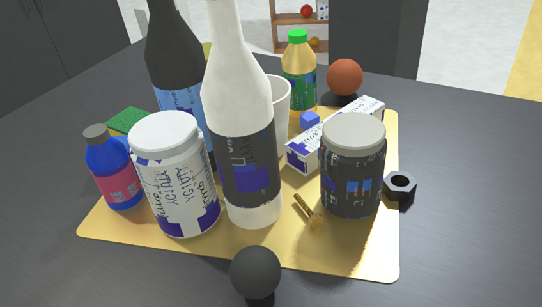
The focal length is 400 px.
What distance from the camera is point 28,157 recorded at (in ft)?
2.237

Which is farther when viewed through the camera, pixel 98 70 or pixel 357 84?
pixel 98 70

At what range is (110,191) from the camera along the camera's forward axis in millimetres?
537

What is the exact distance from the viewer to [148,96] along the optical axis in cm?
80.7

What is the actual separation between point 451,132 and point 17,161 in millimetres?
722

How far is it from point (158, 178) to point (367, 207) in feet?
0.834

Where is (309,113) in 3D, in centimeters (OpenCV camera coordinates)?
(6.4, -6.7, 66.3)

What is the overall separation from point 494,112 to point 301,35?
0.348 meters

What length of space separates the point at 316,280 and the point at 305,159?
0.175 meters

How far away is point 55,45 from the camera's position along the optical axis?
211.0cm

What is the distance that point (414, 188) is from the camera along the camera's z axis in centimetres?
52.4

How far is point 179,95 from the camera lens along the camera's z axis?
0.512 meters

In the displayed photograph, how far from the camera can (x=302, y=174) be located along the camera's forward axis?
58.4 centimetres

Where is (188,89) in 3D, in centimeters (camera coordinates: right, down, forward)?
(-10.6, -8.2, 51.1)

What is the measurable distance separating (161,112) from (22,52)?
1985 millimetres

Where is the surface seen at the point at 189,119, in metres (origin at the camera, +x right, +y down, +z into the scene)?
(-0.094, -0.039, 0.456)

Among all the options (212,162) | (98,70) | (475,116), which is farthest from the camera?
(98,70)

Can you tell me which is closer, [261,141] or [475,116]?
[261,141]

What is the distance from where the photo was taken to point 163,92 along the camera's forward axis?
0.513 m

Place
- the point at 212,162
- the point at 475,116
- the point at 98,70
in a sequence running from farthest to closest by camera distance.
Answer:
1. the point at 98,70
2. the point at 475,116
3. the point at 212,162

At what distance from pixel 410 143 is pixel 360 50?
1141 millimetres

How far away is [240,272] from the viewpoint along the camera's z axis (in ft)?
1.341
